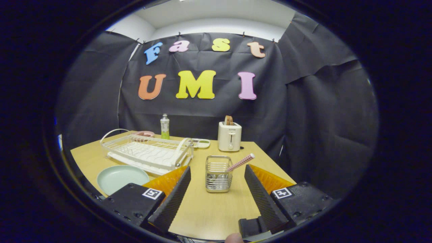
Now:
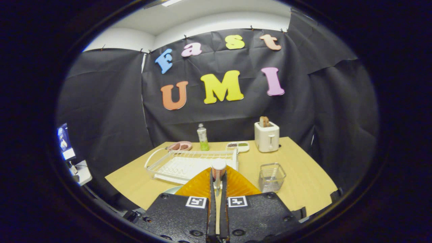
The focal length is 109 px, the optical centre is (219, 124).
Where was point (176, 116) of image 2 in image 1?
[147, 106]
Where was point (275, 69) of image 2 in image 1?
[252, 75]
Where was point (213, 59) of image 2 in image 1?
[195, 58]
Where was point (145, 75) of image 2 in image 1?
[131, 63]
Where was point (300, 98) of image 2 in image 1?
[273, 105]
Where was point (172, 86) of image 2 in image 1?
[151, 77]
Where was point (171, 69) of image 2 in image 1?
[155, 61]
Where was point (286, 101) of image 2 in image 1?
[257, 107]
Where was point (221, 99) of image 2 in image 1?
[192, 96]
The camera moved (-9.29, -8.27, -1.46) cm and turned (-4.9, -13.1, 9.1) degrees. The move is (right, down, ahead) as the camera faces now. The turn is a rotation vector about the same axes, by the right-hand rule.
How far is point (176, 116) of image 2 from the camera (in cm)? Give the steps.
Same point in image 1: (147, 106)
Lens distortion: too large to triangulate
Depth by eye ≈ 96.2 cm
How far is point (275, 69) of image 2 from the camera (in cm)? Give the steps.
Same point in image 1: (252, 75)
Lens distortion: too large to triangulate
Depth by eye ≈ 71.3 cm
